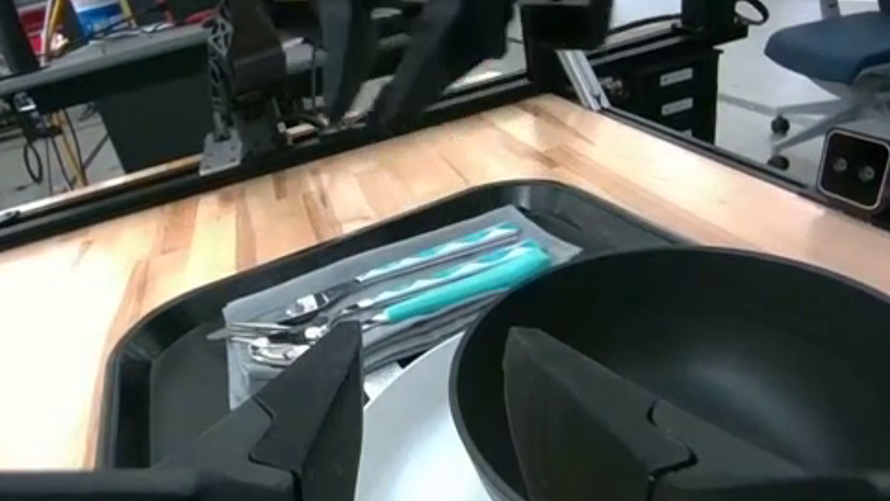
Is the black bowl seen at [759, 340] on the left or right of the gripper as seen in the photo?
Hmm, right.
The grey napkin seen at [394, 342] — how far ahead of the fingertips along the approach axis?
8.5 inches.
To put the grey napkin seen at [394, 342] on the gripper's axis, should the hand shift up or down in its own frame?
Shift down.
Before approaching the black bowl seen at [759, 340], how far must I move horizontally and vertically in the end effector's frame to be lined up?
Shift 5.5 inches right and 2.4 inches down.
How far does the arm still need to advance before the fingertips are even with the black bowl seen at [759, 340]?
The black bowl seen at [759, 340]: 4.4 inches.
